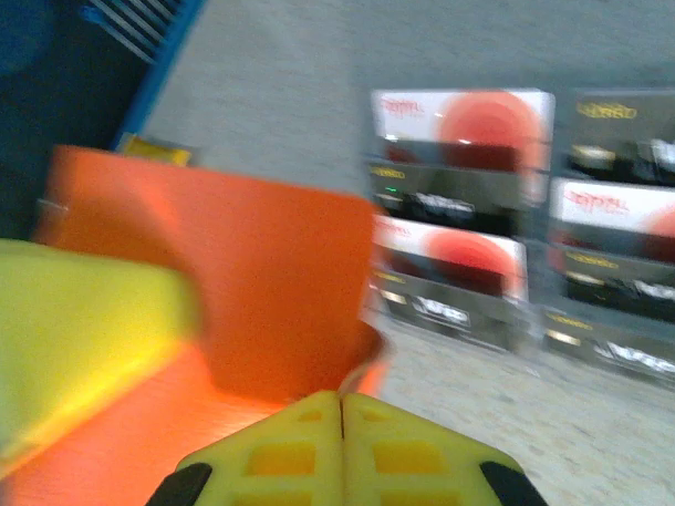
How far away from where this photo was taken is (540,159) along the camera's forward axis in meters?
0.196

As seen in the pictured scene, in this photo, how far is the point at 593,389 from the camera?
229 mm

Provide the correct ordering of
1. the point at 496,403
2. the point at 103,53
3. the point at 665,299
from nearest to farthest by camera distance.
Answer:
the point at 665,299, the point at 496,403, the point at 103,53

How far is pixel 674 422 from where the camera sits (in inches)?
8.22

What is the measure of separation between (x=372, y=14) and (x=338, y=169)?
6.60 inches

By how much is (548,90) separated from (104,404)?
320 millimetres

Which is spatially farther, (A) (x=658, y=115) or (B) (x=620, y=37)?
(B) (x=620, y=37)

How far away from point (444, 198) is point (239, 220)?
157mm

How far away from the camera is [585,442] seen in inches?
8.81

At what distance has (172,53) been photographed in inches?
23.92

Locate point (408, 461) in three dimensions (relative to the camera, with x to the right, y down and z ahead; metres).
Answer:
(0.012, 0.035, 0.072)

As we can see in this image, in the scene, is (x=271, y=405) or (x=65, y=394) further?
(x=271, y=405)

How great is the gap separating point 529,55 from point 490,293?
0.190 meters

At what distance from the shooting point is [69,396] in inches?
2.90

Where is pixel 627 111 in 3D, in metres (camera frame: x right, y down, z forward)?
(0.110, -0.054, 0.163)

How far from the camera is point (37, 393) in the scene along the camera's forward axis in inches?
2.78

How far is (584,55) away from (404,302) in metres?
0.210

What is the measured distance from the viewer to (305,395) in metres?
0.094

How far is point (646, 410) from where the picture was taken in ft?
0.707

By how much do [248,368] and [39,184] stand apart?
1.969 feet

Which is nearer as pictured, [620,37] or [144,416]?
[144,416]

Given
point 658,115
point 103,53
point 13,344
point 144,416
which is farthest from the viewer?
point 103,53

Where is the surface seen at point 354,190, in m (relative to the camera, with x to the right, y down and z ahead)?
(0.014, -0.051, 0.356)
